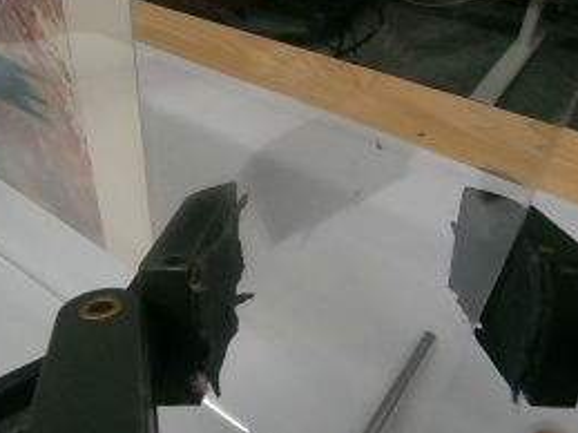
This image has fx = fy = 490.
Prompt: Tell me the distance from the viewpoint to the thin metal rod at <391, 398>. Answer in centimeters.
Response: 17.6 centimeters, roughly.

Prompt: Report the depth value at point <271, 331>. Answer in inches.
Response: About 7.7 inches from the camera.

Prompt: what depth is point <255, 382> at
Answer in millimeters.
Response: 183 millimeters, roughly.

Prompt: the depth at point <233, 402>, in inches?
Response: It's roughly 7.0 inches from the lens.

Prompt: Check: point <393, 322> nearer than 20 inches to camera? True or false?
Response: true

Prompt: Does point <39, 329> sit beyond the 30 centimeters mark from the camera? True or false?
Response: false

